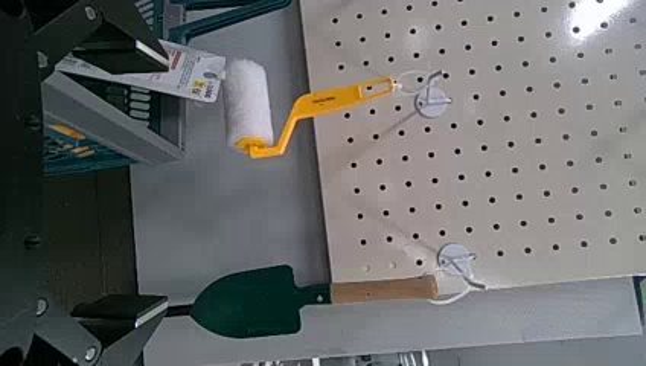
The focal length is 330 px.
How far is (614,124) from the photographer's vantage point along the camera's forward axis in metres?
0.35

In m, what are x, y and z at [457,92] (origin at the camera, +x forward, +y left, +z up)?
(0.369, -0.150, 0.105)

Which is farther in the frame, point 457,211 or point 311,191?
point 311,191

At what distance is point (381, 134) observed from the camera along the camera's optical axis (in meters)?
0.38

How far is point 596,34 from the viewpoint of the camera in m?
0.36

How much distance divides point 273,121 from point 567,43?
34.6 centimetres

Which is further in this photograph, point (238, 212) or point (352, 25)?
point (238, 212)

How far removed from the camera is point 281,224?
0.41 meters

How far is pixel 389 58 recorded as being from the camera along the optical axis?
1.247 feet

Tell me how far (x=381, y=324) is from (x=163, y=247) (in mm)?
291

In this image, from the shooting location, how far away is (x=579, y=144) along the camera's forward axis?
0.35 m

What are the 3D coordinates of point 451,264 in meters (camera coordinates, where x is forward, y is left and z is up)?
(0.356, -0.138, -0.086)

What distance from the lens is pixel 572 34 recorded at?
0.36 meters

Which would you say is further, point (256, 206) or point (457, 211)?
point (256, 206)

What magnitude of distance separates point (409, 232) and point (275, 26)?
12.23 inches

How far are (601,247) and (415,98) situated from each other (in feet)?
0.83

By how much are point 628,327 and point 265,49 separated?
0.54 m

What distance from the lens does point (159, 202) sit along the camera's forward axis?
0.43 metres

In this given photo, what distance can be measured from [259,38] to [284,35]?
3.3 centimetres

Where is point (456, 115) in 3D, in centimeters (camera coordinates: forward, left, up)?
(36.7, -14.7, 7.8)

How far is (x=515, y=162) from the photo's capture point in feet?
1.17
